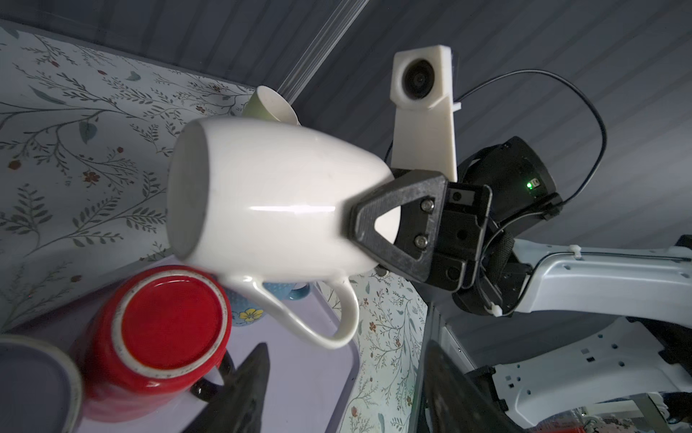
Give me the range from the camera to the spot at (x=592, y=281). (Unit: centimetres)
23.4 cm

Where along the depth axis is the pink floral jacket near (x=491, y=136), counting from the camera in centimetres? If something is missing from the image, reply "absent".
absent

Let me check the distance from the mug near (x=270, y=195) to the spot at (x=562, y=361). (Unit: centimetres)
If something is missing from the image, reply "absent".
44.2 cm

Which sits closer to the camera, the spot at (x=199, y=102) or the spot at (x=536, y=207), in this frame?
The spot at (x=536, y=207)

